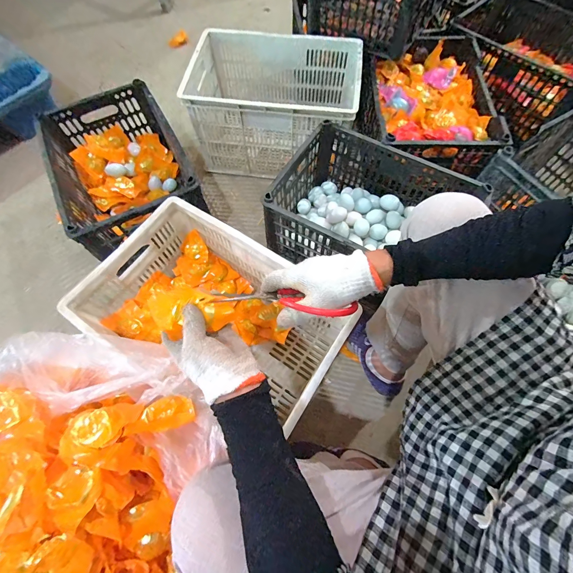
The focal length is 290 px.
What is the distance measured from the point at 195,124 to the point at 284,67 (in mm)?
362

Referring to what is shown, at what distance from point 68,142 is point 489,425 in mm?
1176

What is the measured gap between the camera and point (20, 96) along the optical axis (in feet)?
3.267

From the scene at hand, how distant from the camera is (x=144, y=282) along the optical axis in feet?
2.218

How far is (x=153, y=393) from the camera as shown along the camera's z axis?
0.445 meters

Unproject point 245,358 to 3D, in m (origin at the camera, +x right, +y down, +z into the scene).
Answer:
(-0.047, 0.082, 0.338)

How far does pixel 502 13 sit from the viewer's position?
3.336 feet

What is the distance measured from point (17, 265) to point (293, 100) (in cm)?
102.7

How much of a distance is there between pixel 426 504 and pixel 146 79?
1527 mm

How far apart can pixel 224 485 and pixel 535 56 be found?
142.4 centimetres

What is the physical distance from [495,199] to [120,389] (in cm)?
94.7

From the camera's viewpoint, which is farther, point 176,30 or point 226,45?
point 176,30

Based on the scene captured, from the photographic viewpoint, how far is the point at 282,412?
68.2 cm

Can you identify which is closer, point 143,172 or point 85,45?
point 143,172

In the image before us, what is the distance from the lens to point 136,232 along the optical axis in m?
0.609

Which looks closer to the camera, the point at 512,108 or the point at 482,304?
the point at 482,304

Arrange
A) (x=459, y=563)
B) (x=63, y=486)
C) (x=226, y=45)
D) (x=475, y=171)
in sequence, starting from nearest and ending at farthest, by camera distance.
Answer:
1. (x=459, y=563)
2. (x=63, y=486)
3. (x=475, y=171)
4. (x=226, y=45)

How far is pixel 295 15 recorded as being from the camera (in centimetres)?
104.5

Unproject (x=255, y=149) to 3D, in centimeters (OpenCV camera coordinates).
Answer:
(-9.3, -41.5, 89.3)

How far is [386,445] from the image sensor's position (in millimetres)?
663

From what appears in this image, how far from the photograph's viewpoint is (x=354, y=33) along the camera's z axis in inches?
34.94

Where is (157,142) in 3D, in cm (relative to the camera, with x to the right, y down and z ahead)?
(-41.7, -46.8, 95.5)

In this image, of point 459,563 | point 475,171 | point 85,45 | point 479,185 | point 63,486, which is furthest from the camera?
point 85,45
